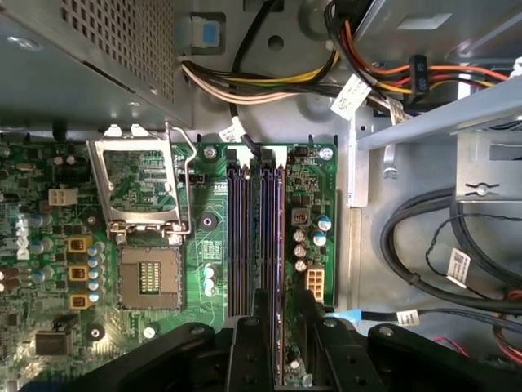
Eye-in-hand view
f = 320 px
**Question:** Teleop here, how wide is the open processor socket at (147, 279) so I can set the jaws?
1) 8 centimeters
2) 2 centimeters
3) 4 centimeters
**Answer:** 3) 4 centimeters

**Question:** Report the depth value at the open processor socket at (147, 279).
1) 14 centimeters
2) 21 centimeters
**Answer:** 2) 21 centimeters

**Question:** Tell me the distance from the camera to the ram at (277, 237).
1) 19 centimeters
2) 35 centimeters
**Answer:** 1) 19 centimeters

